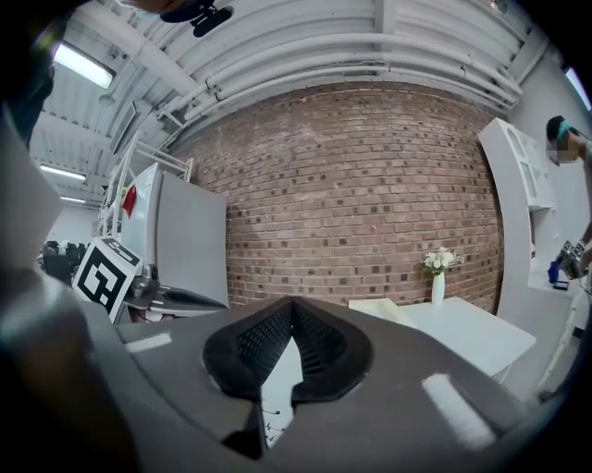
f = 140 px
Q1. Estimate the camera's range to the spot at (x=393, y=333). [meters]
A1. 0.051 m or so.

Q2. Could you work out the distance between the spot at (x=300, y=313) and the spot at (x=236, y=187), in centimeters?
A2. They're about 110.4 cm apart.

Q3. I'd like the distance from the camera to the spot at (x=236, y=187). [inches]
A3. Somewhere near 39.9 in.

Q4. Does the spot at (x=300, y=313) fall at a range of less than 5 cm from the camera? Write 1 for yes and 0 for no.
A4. 0

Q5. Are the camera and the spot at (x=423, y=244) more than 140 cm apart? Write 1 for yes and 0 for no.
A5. 0

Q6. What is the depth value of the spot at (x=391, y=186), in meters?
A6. Its depth is about 0.724 m.

